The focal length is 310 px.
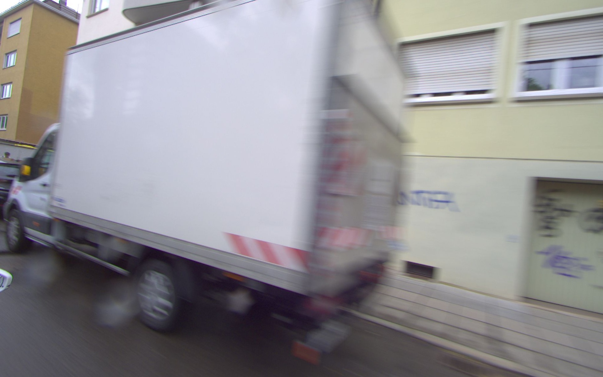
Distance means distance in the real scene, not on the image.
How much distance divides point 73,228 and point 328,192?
458 centimetres

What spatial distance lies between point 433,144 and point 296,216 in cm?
544

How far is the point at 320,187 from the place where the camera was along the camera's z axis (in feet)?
7.08

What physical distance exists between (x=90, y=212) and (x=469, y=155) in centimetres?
659

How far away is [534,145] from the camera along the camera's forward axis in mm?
5818

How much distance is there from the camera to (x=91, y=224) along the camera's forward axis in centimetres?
367

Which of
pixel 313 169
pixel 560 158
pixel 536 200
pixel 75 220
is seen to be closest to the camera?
pixel 313 169

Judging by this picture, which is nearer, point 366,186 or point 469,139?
point 366,186

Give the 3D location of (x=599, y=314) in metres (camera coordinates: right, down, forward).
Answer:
(5.26, 2.01, 5.49)

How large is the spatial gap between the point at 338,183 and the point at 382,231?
128 cm

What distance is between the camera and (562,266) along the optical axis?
5.80m

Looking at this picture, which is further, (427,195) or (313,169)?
(427,195)

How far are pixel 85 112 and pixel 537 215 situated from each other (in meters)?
7.74

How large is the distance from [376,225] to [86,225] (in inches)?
134

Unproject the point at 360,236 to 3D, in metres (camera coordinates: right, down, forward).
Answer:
(0.49, 0.32, 2.65)

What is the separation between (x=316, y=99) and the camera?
2.23m

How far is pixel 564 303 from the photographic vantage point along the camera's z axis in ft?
18.9

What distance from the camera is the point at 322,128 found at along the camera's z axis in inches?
85.9

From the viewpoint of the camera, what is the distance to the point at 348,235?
242 centimetres

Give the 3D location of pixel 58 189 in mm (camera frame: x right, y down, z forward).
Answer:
(-3328, -94, 4222)

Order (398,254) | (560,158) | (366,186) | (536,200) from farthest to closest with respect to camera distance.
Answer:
(536,200)
(560,158)
(398,254)
(366,186)

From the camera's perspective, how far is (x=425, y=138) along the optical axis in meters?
6.82
